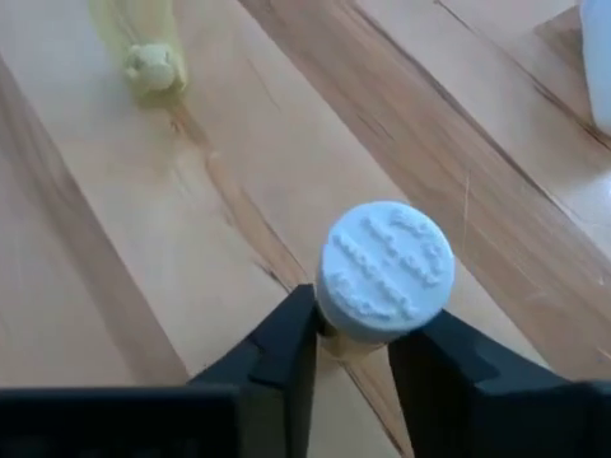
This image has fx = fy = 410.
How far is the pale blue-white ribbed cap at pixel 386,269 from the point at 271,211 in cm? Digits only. 7.3
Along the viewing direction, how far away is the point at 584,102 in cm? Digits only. 16.2
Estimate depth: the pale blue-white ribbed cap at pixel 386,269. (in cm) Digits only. 6.9
